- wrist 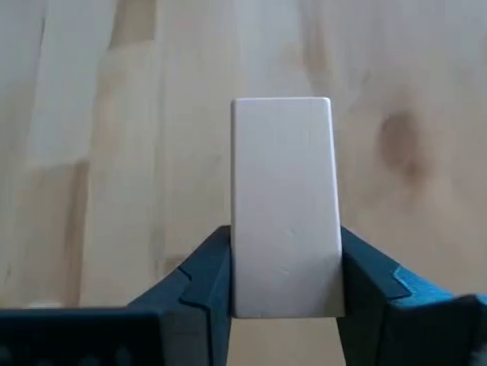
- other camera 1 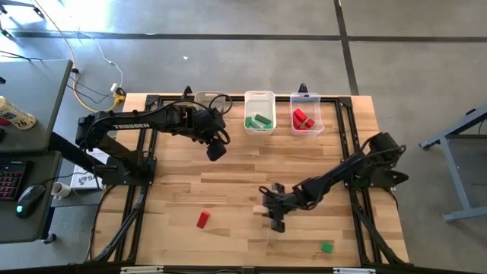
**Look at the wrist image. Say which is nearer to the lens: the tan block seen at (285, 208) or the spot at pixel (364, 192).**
tan block seen at (285, 208)

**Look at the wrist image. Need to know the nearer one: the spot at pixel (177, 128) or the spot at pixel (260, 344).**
spot at pixel (260, 344)

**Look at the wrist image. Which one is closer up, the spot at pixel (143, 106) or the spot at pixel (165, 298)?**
spot at pixel (165, 298)

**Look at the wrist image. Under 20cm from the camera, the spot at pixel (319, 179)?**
Yes

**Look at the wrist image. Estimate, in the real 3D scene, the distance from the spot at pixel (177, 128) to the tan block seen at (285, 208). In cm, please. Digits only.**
10.3

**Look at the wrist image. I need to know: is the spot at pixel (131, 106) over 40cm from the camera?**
No

